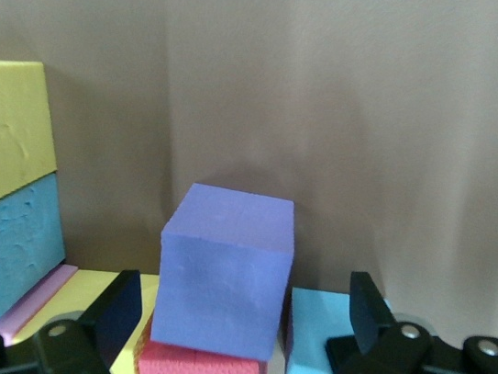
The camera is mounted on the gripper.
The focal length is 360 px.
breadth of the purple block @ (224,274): 5 cm
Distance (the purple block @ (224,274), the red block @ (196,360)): 5 cm
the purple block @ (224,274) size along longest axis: 8 cm
